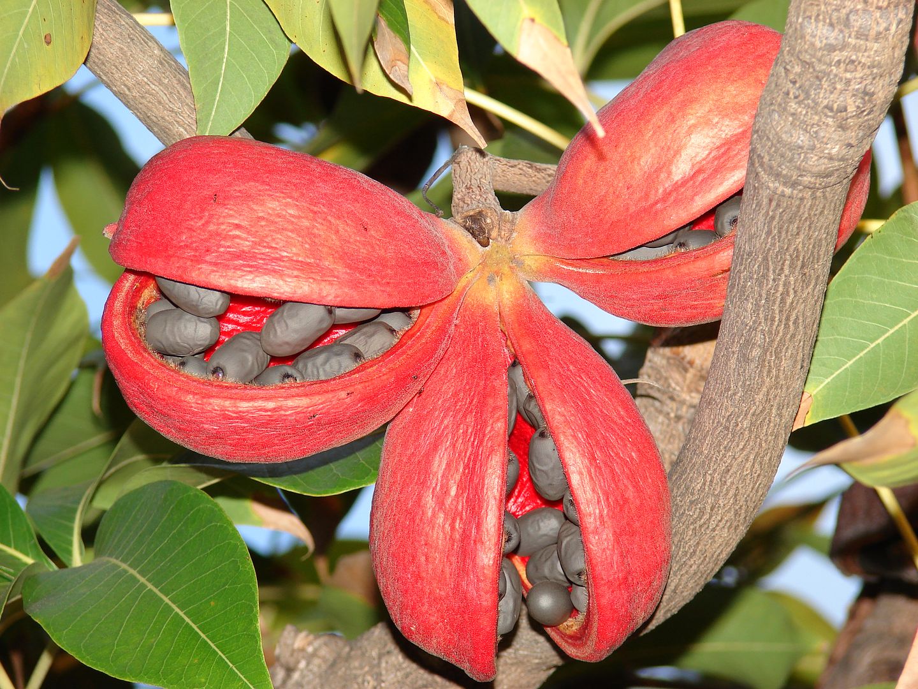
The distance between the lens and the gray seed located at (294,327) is 36 cm.
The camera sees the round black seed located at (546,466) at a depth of 37 cm.
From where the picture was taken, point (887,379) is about 36 cm away.
